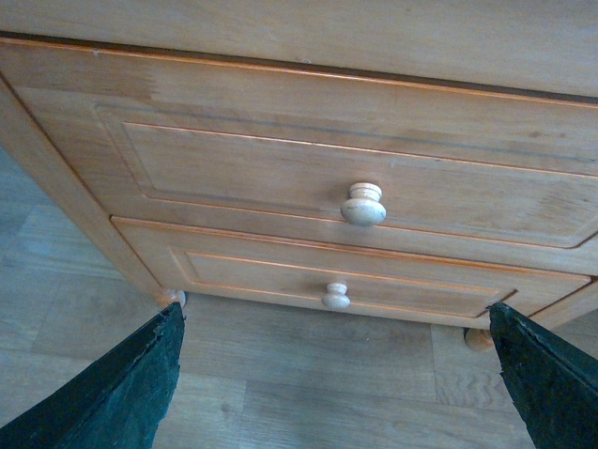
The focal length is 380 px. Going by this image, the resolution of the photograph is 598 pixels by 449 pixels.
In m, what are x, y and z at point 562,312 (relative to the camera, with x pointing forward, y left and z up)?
(0.335, -0.240, -0.080)

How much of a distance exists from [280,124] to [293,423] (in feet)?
1.290

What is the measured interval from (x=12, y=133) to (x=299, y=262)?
0.211m

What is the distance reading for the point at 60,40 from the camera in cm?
16.4

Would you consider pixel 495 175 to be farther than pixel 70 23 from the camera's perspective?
Yes

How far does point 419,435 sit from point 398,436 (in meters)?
0.025

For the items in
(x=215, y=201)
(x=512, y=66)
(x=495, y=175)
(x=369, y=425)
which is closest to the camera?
(x=512, y=66)

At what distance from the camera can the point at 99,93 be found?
18.2 cm

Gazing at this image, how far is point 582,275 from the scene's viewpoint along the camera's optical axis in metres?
0.276

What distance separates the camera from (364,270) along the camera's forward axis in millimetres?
309

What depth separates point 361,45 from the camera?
5.70 inches

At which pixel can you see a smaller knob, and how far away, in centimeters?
[336,297], 33.1 centimeters

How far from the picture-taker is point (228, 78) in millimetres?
166

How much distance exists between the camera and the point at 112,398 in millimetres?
67

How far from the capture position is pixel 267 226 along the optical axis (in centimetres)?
26.9

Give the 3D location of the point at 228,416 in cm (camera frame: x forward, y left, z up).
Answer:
(45.1, 8.6, -23.4)

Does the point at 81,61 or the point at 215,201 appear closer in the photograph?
the point at 81,61

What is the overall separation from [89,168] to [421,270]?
24.8 centimetres
